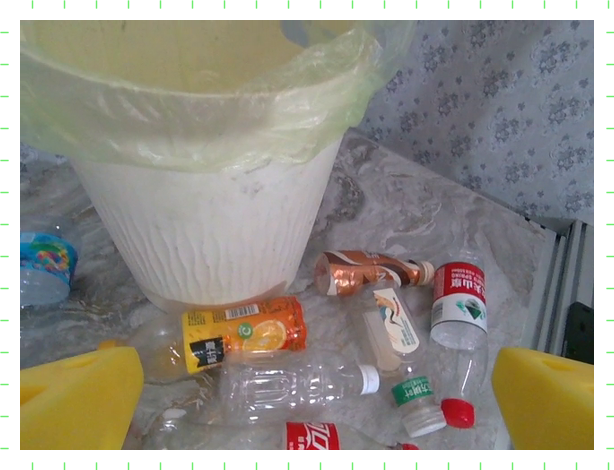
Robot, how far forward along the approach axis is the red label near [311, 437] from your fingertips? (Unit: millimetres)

~127 millimetres

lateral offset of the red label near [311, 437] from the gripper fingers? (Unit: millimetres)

2 millimetres left

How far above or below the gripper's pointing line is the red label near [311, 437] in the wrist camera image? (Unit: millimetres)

214 millimetres down

